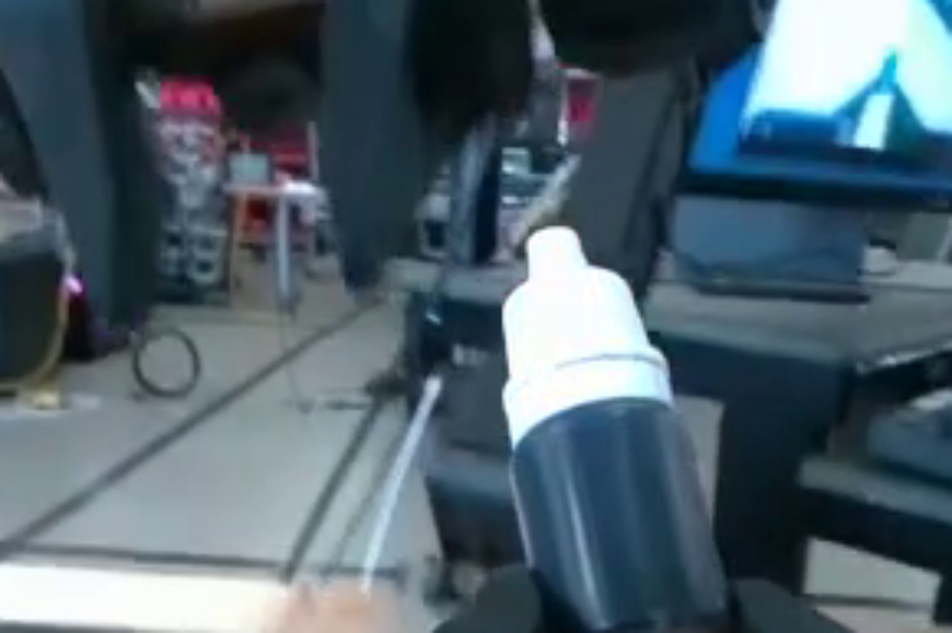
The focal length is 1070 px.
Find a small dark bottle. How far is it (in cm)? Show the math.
Location: (612, 510)
Endpoints: (513, 470), (682, 429)
Size in the image = sqrt((682 - 513)^2 + (470 - 429)^2) = 174 px
Actual size: about 1.7 cm
Distance = focal length * actual size / size in the image = 1070 * 1.7 / 174 = 10.5 cm
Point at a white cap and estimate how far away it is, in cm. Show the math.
Location: (582, 359)
Endpoints: (506, 341), (636, 307)
Size in the image = sqrt((636 - 506)^2 + (341 - 307)^2) = 134 px
Actual size: about 1.4 cm
Distance = focal length * actual size / size in the image = 1070 * 1.4 / 134 = 11.2 cm
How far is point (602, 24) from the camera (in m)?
0.208
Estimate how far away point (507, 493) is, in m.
0.403
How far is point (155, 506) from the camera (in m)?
3.150
